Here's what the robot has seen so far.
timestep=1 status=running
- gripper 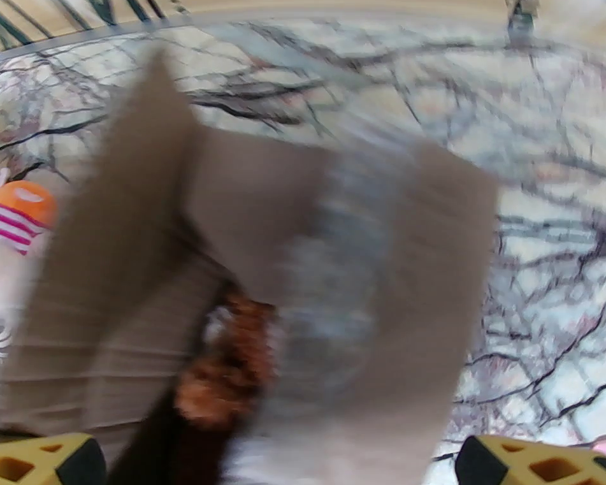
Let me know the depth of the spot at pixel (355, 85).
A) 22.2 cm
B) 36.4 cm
B)
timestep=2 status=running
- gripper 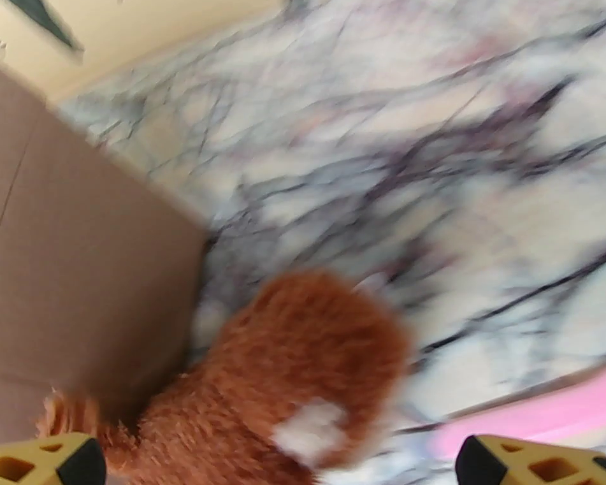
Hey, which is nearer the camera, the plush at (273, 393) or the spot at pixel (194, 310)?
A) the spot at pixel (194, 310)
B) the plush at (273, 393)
B)
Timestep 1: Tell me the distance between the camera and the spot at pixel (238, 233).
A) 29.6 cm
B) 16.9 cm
B)
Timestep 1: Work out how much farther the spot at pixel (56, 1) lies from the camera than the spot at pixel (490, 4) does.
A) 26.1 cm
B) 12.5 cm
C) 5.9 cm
C)
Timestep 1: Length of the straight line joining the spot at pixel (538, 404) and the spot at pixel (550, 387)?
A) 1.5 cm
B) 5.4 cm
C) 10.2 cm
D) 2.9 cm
A)
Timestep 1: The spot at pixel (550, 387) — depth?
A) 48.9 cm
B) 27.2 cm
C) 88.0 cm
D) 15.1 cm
B)
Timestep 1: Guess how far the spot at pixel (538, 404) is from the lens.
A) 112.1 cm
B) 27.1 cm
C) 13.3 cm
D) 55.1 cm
B)
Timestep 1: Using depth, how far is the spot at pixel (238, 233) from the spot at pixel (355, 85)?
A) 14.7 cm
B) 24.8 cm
B)
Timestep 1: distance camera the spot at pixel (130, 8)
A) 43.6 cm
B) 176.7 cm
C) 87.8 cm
A)
